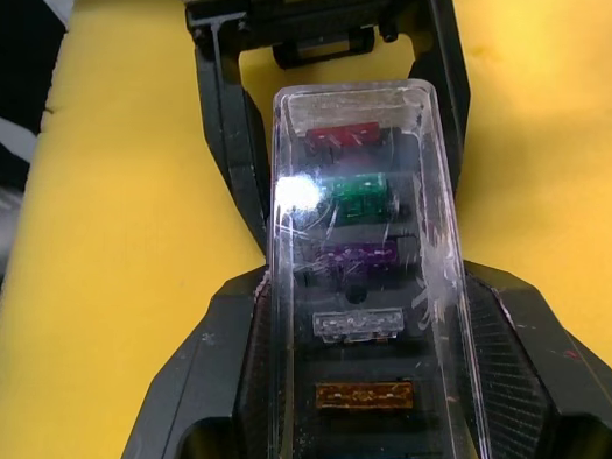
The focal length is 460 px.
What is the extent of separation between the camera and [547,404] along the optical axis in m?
0.056

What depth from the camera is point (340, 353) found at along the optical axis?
8.4 cm

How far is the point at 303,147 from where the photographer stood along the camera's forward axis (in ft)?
0.345

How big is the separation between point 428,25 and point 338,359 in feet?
0.319

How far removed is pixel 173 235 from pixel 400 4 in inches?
3.87

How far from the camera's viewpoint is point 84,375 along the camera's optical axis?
0.129 meters

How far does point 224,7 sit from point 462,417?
0.395 ft

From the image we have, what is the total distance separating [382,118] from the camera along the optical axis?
0.344ft

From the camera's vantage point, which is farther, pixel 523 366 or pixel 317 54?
pixel 317 54

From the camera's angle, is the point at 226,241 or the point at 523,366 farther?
the point at 226,241

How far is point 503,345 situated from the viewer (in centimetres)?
6.9

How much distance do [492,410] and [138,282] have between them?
0.343 ft

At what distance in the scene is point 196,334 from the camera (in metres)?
0.071

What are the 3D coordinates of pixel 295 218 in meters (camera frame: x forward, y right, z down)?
(0.097, -0.002, -0.002)

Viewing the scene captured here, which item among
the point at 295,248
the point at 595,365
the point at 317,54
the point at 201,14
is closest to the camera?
the point at 595,365

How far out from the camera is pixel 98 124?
17.0cm

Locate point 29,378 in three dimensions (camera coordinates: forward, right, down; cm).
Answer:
(13.1, -7.9, 4.3)
